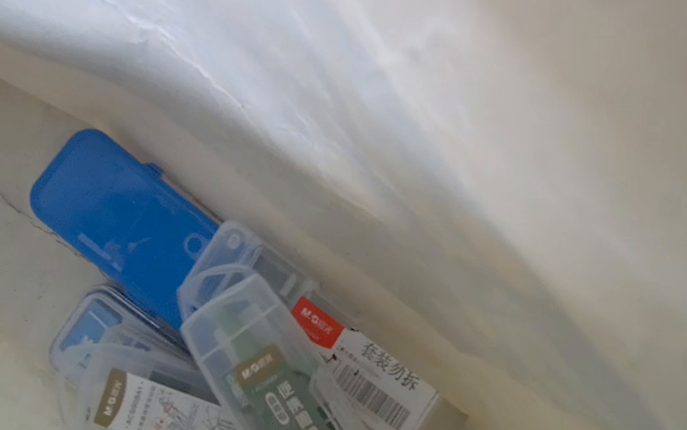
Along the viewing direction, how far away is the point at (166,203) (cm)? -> Around 21.5 centimeters.
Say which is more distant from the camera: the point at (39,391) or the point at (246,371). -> The point at (39,391) is further away.
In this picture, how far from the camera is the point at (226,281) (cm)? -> 20.3 centimeters, roughly.
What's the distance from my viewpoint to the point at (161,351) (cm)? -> Close to 20.4 centimeters.
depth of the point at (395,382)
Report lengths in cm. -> The point at (395,382) sits about 20.5 centimeters away.
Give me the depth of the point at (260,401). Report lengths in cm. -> Around 17.3 centimeters.
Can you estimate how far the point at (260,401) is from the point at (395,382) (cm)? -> I get 6.5 centimeters.
